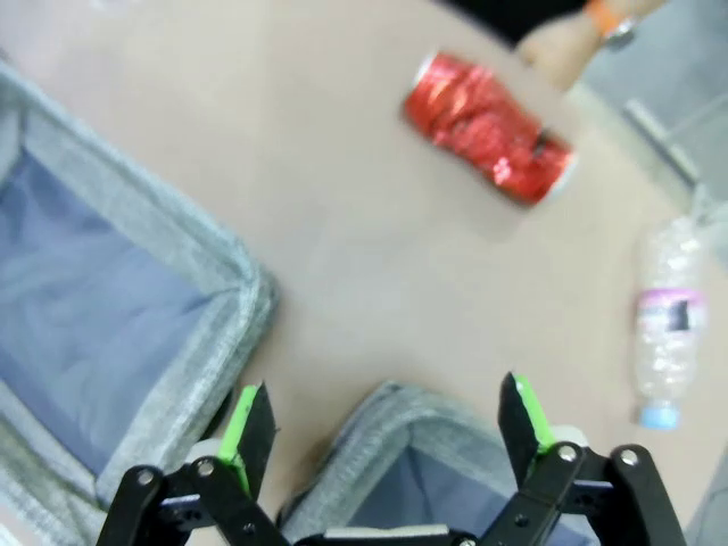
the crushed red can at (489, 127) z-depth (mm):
256
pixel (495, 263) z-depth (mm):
287
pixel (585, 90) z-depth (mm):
1466
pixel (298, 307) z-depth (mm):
267
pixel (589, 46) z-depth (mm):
340
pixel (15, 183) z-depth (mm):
243
